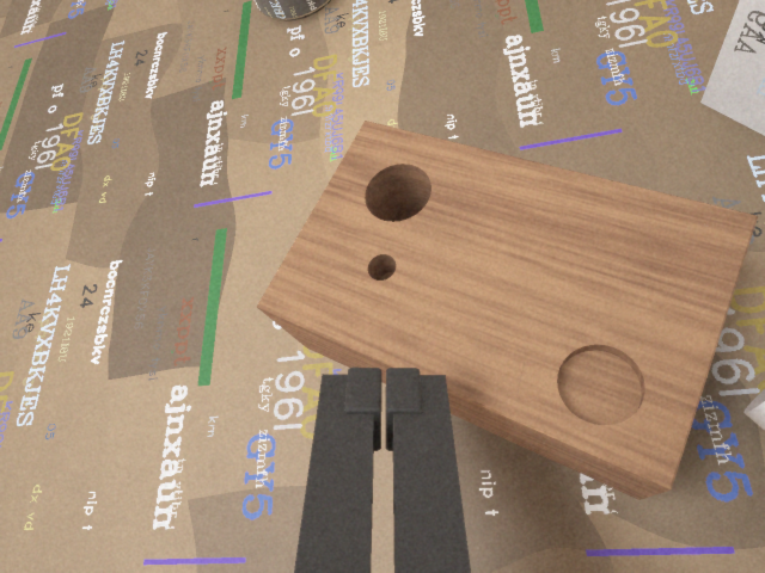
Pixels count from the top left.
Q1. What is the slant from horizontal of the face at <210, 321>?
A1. approximately 0 degrees

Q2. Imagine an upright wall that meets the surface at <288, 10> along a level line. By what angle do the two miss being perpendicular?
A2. approximately 90 degrees

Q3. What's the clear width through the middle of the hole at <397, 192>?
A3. approximately 23 millimeters

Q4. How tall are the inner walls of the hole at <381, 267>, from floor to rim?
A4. approximately 13 millimeters

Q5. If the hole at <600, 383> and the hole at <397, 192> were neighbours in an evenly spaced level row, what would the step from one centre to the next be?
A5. approximately 88 millimeters

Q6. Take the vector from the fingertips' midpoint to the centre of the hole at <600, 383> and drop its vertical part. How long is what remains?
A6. approximately 55 millimeters

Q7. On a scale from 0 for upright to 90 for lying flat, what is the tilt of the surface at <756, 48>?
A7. approximately 0 degrees

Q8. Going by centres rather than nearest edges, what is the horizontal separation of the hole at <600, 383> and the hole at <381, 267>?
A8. approximately 72 millimeters

